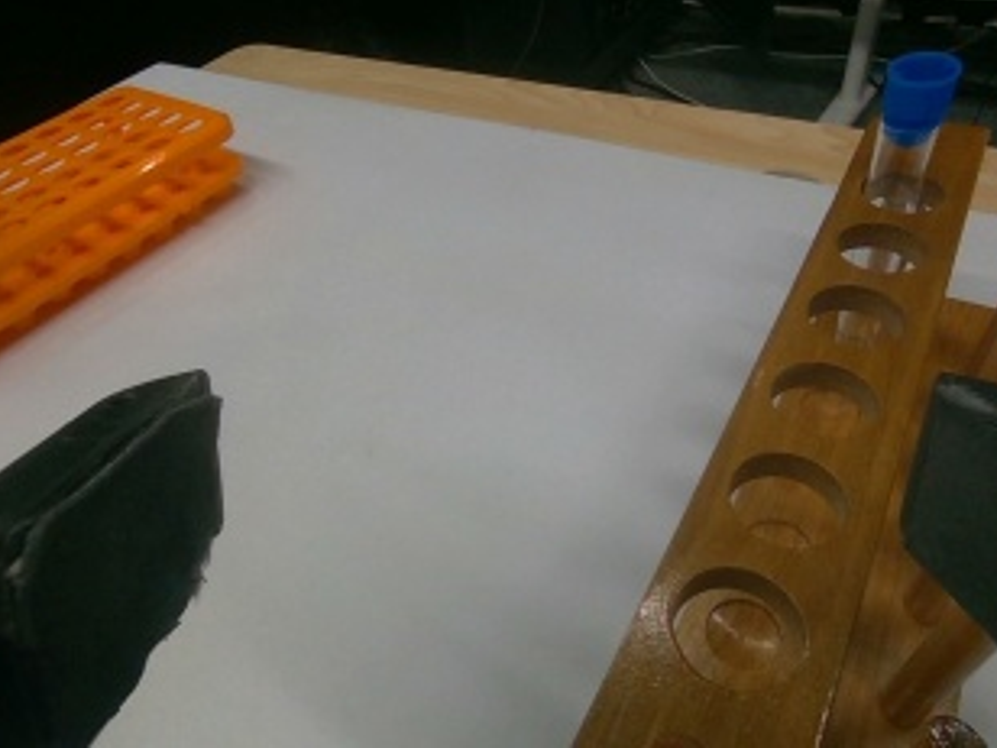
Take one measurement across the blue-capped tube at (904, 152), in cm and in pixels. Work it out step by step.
True span: about 4.3 cm
Opposite edges: (891, 209), (929, 52)
Span in the image = sqrt((929 - 891)^2 + (209 - 52)^2) = 162 px
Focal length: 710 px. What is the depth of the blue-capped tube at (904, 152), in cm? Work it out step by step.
Depth = focal length * true span / span in the image = 710 * 4.3 / 162 = 18.8 cm
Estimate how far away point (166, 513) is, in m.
0.074
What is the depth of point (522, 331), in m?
0.312
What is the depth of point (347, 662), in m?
0.219
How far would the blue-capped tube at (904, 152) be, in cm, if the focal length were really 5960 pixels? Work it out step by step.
Depth = focal length * true span / span in the image = 5960 * 4.3 / 162 = 158.2 cm
